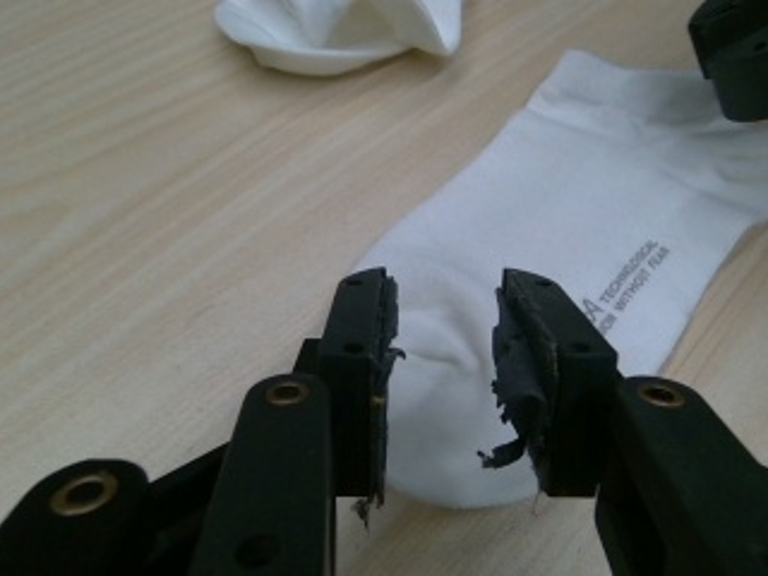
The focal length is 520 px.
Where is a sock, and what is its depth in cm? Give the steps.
Pixel: (618, 186)
Edges: (464, 170), (659, 365)
Size in the image = √((659 - 464)² + (365 - 170)²) = 276 px
Physical size ≈ 8.3 cm
Depth = focal length × physical size / size in the image = 520 × 8.3 / 276 = 15.6 cm
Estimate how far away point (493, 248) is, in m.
0.154
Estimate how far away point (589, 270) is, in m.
0.155
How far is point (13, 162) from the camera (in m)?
0.165
